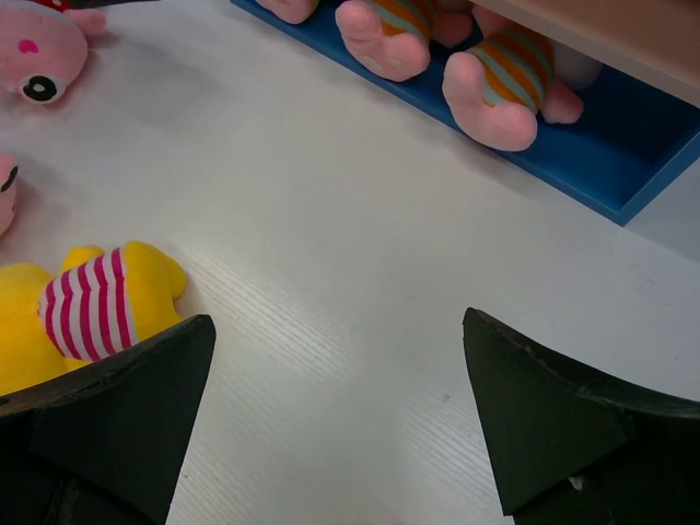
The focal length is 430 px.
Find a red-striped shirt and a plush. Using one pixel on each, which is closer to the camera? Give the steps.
Red-striped shirt: pixel (85, 316), depth ≈ 28.6 cm
Plush: pixel (518, 76), depth ≈ 34.8 cm
Compare the depths: 28.6 < 34.8
Closer to the camera: red-striped shirt
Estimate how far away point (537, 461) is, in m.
0.09
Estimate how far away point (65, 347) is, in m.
0.29
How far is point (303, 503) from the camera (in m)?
0.30
